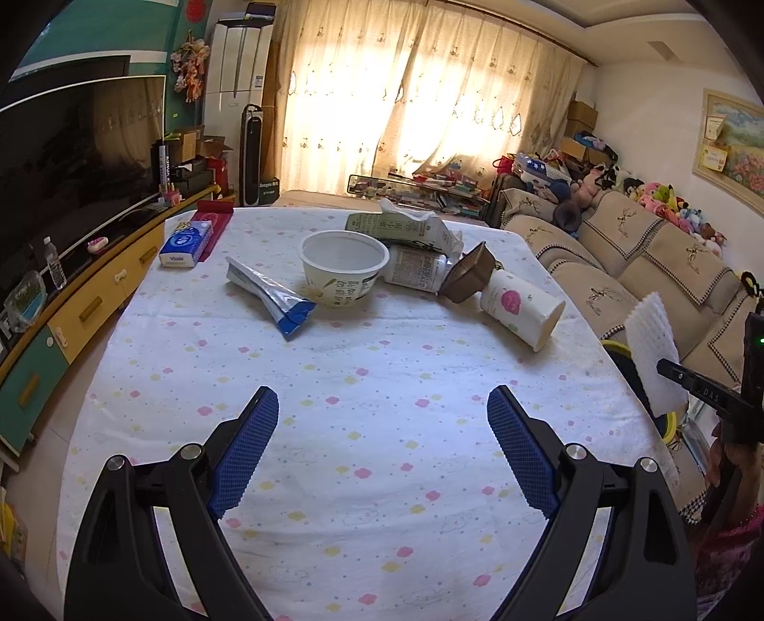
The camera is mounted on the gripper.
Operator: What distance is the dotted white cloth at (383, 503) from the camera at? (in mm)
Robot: 155 millimetres
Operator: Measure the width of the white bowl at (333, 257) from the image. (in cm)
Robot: 7.3 centimetres
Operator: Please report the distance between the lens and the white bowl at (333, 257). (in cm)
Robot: 31.6 centimetres
